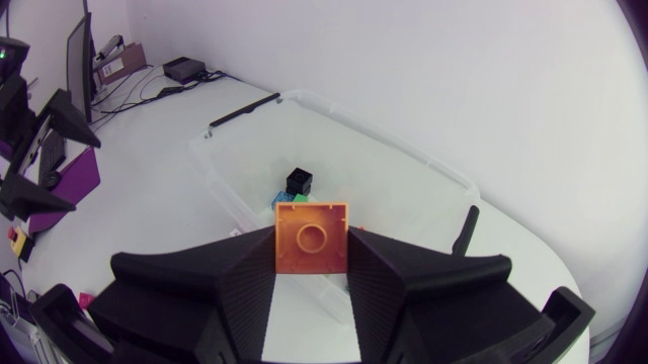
distance the surface at column 357, row 300 and the orange brick at column 309, row 237
A rough figure will do. Write numbers in words. -> Four centimetres
Compute the norm of the vector from the surface at column 442, row 181 to the surface at column 315, row 51. A rough figure will do. Write numbers in words. -> Forty-four centimetres
How far is the surface at column 493, row 188 from the surface at column 165, row 190? A rough figure will do. Write numbers in words. -> Seventy centimetres
Which object lies further away from the lens, the surface at column 493, row 188 or the orange brick at column 309, row 237? -> The surface at column 493, row 188
How far away from the viewer does the surface at column 315, row 51 sit? A rough figure will do. Write numbers in words. -> Fifty-one centimetres
How far is the surface at column 488, row 162 from where the picture was taken? A rough figure will do. Write numbers in words. -> Thirty-nine centimetres
